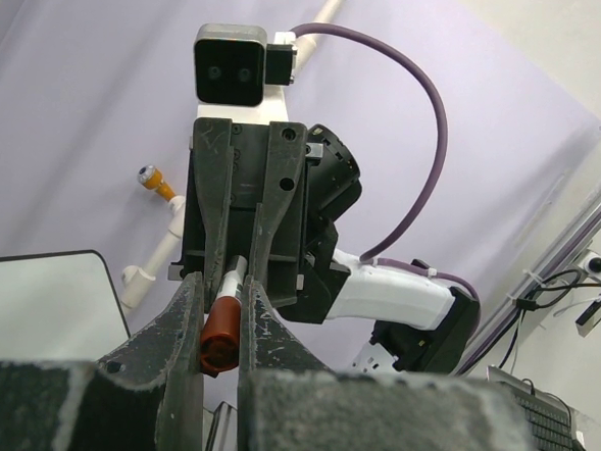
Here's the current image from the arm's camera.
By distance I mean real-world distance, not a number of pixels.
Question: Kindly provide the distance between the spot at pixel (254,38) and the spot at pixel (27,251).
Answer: 76.1 cm

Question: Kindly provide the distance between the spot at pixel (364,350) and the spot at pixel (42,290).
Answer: 40.6 cm

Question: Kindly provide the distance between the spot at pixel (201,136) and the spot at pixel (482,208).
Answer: 77.1 cm

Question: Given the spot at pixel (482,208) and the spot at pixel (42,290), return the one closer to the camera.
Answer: the spot at pixel (42,290)

